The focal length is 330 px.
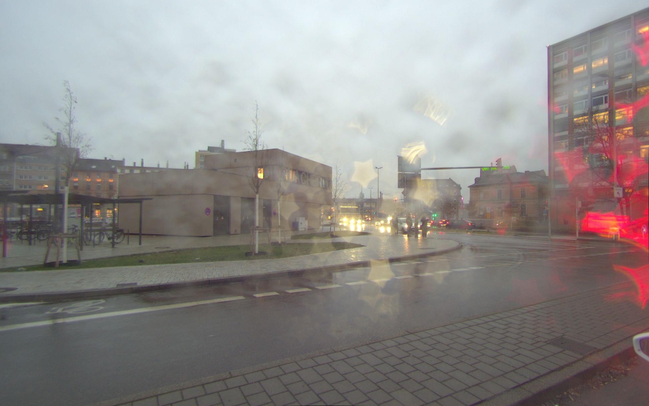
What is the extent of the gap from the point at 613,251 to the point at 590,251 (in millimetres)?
1353

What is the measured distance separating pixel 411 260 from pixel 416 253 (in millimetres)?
1663

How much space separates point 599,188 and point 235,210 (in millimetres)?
28524

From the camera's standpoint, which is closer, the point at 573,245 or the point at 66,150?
the point at 66,150

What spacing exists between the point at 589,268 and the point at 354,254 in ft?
75.0

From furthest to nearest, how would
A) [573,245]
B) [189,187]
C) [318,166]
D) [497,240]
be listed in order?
[497,240] → [318,166] → [573,245] → [189,187]

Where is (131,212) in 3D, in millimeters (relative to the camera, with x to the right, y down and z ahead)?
(-15103, 555, 25778)

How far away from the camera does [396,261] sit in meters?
10.6

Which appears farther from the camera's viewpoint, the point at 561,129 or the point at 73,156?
the point at 561,129

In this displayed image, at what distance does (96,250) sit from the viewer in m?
14.9

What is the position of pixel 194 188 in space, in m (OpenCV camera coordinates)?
(-9.17, -1.15, 23.08)

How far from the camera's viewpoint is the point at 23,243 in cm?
1675

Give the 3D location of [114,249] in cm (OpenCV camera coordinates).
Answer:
(-980, 195, 1533)

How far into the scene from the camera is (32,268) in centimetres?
979

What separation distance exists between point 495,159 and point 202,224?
2408cm

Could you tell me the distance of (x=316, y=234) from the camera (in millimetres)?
25382

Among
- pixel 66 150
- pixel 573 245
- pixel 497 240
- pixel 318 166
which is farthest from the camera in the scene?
pixel 497 240

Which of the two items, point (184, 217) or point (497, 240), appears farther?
point (497, 240)

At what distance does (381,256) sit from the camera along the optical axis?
1114 cm

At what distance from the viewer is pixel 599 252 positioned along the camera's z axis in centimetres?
2449

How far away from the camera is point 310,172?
124ft

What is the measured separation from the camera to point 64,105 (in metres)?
11.1

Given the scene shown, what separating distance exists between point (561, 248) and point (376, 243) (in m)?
18.2
